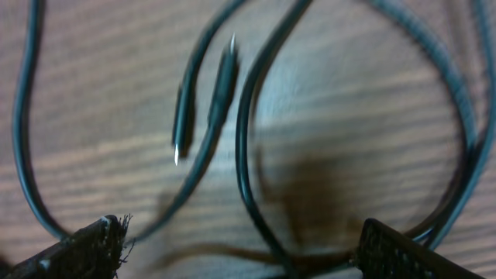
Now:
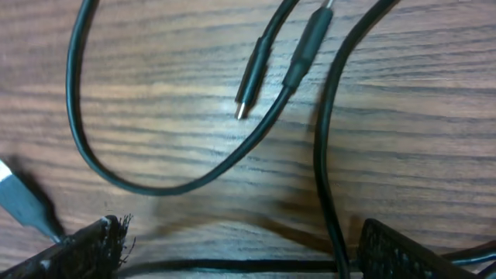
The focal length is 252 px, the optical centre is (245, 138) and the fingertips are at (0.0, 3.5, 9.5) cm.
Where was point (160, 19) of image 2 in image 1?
[92, 86]
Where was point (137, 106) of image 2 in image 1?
[87, 168]
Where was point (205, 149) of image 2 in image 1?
[157, 194]
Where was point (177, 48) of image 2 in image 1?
[112, 108]
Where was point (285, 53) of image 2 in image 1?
[207, 92]
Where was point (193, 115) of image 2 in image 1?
[139, 165]
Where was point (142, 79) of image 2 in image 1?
[86, 143]
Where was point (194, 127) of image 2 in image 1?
[143, 176]
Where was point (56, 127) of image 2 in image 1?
[15, 204]
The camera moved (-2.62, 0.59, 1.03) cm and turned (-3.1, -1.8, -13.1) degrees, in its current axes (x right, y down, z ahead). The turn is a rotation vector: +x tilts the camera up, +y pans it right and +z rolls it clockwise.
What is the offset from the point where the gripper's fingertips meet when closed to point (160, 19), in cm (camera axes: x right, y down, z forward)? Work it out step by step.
Same point in image 1: (92, 86)
Lens distortion: small
Without the rotation = (92, 86) rotated by (3.1, 1.8, 13.1) degrees = (117, 40)
Disparity in x = 117 - 160 = -43 px
Pixels from centre = 117 - 245 = -128 px
Depth = (focal length * move right - pixels from centre * move ahead) / disparity = (252 * (-2.62) - (-128) * 1.03) / (-43) = (-660.24 - (-131.84)) / (-43) = -528.4 / (-43) = 12.3 cm
Right of the camera = (x - centre x) * depth / focal length = (160 - 245) * 12.3 / 252 = -4.1 cm
Down from the camera = (y - centre y) * depth / focal length = (19 - 138) * 12.3 / 252 = -5.8 cm
Offset = (right, down, depth) - fingertips = (-4.1, -5.8, 12.3) - (0.0, 3.5, 9.5) = (-4.1, -9.3, 2.8) cm
Would closing now pinch that exact spot? no
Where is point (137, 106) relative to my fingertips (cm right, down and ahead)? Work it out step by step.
Same point in image 1: (87, 168)
Lens distortion: small
Without the rotation = (87, 168) rotated by (3.1, 1.8, 13.1) degrees = (97, 119)
Disparity in x = 97 - 137 = -40 px
Pixels from centre = 97 - 245 = -148 px
Depth = (focal length * move right - pixels from centre * move ahead) / disparity = (252 * (-2.62) - (-148) * 1.03) / (-40) = (-660.24 - (-152.44)) / (-40) = -507.8 / (-40) = 12.7 cm
Right of the camera = (x - centre x) * depth / focal length = (137 - 245) * 12.7 / 252 = -5.4 cm
Down from the camera = (y - centre y) * depth / focal length = (106 - 138) * 12.7 / 252 = -1.6 cm
Offset = (right, down, depth) - fingertips = (-5.4, -1.6, 12.7) - (0.0, 3.5, 9.5) = (-5.4, -5.1, 3.2) cm
Would closing now pinch that exact spot? no
